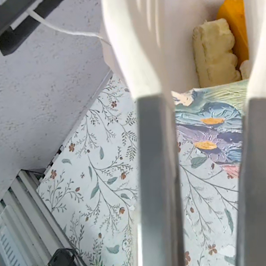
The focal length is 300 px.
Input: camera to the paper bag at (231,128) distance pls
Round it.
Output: approx. 25 cm
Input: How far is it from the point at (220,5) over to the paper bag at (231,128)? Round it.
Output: approx. 21 cm
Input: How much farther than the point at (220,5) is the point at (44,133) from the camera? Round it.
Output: approx. 36 cm
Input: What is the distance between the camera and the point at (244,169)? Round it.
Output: approx. 6 cm
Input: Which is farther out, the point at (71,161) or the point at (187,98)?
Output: the point at (71,161)
